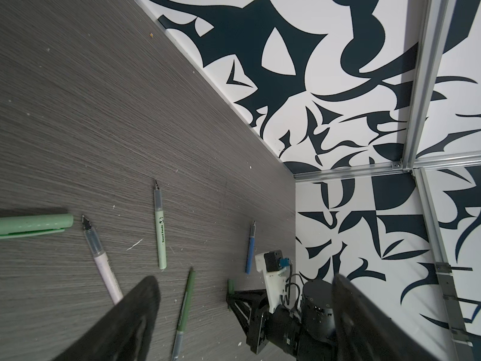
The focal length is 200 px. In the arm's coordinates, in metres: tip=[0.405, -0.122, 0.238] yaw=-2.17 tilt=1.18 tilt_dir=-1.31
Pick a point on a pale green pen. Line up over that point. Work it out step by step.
Pale green pen: pixel (159, 217)
Spot straight below the gripper: (56, 264)
Offset right in the image ≈ 0.106 m
Offset up in the image ≈ 0.053 m
Image right, in the arm's axes = (cos(yaw), sin(yaw)) = (cos(-2.17), sin(-2.17)) = (-0.564, -0.826)
Image up, in the arm's axes = (-sin(yaw), cos(yaw)) = (0.826, -0.564)
Move = offset right * image right + offset up * image up = 0.106 * (-0.564, -0.826) + 0.053 * (0.826, -0.564) = (-0.016, -0.117) m
New position = tip + move = (0.405, -0.122) + (-0.016, -0.117) = (0.389, -0.239) m
Length of the move = sqrt((-0.016)^2 + (-0.117)^2) = 0.118 m
Lined up before the move (within 0.02 m)? 0.118 >= 0.02, so no
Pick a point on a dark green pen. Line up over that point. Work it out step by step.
Dark green pen: pixel (181, 326)
Spot straight below the gripper: (56, 264)
Offset right in the image ≈ 0.178 m
Offset up in the image ≈ -0.100 m
Image right, in the arm's axes = (cos(yaw), sin(yaw)) = (cos(-2.17), sin(-2.17)) = (-0.564, -0.826)
Image up, in the arm's axes = (-sin(yaw), cos(yaw)) = (0.826, -0.564)
Move = offset right * image right + offset up * image up = 0.178 * (-0.564, -0.826) + (-0.100) * (0.826, -0.564) = (-0.183, -0.091) m
New position = tip + move = (0.405, -0.122) + (-0.183, -0.091) = (0.222, -0.213) m
Length of the move = sqrt((-0.183)^2 + (-0.091)^2) = 0.204 m
Lined up before the move (within 0.02 m)? 0.204 >= 0.02, so no
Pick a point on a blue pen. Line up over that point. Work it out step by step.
Blue pen: pixel (251, 238)
Spot straight below the gripper: (56, 264)
Offset right in the image ≈ 0.389 m
Offset up in the image ≈ 0.027 m
Image right, in the arm's axes = (cos(yaw), sin(yaw)) = (cos(-2.17), sin(-2.17)) = (-0.564, -0.826)
Image up, in the arm's axes = (-sin(yaw), cos(yaw)) = (0.826, -0.564)
Move = offset right * image right + offset up * image up = 0.389 * (-0.564, -0.826) + 0.027 * (0.826, -0.564) = (-0.197, -0.337) m
New position = tip + move = (0.405, -0.122) + (-0.197, -0.337) = (0.208, -0.459) m
Length of the move = sqrt((-0.197)^2 + (-0.337)^2) = 0.390 m
Lined up before the move (within 0.02 m)? 0.390 >= 0.02, so no
